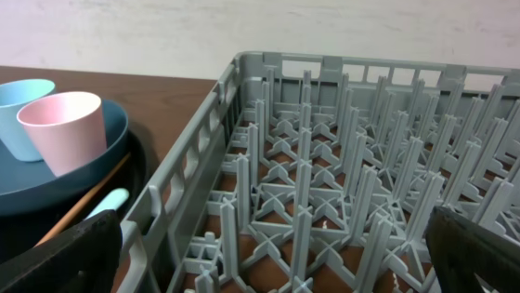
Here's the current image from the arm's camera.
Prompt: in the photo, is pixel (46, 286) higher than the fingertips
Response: No.

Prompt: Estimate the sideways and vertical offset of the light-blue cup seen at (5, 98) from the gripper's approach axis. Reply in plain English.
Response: The in-plane displacement from the gripper axis to the light-blue cup seen at (5, 98) amounts to 12.6 inches left and 1.9 inches down.

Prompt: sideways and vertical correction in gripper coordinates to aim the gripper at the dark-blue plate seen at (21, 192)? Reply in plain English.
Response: To center the dark-blue plate seen at (21, 192) on the tool axis, the gripper moves 8.9 inches left and 3.7 inches down.

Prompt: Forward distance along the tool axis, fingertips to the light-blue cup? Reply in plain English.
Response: The approach-axis offset between the TCP and the light-blue cup is 10.2 inches.

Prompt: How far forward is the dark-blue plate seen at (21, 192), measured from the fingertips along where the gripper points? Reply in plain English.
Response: The remaining forward travel before the fingers are even with the dark-blue plate is 5.7 inches.

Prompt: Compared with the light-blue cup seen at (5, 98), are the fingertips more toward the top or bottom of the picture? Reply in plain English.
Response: The fingertips are nearer the bottom of the picture than the light-blue cup seen at (5, 98).

